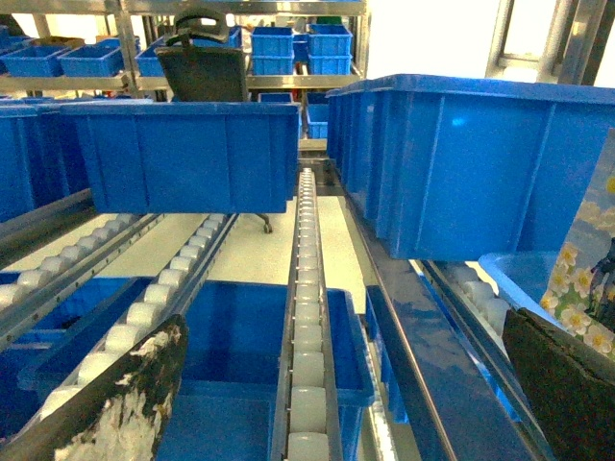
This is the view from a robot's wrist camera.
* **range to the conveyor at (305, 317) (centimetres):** 34.0
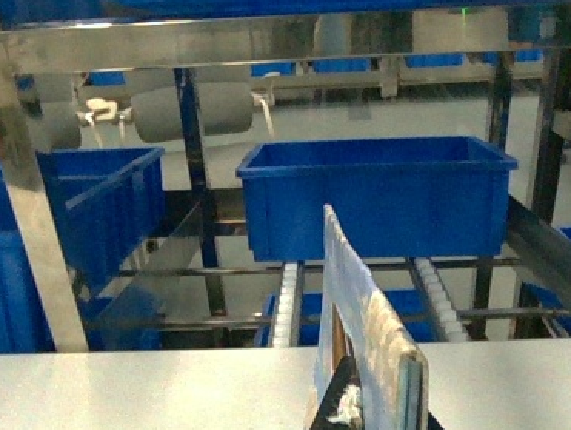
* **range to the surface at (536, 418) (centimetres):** 56.9
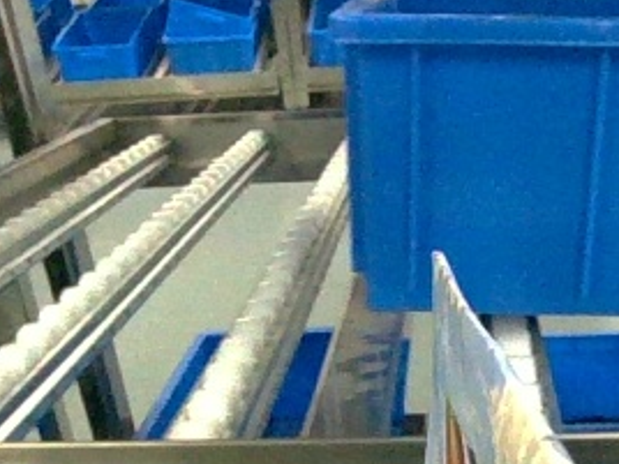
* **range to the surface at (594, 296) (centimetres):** 55.7
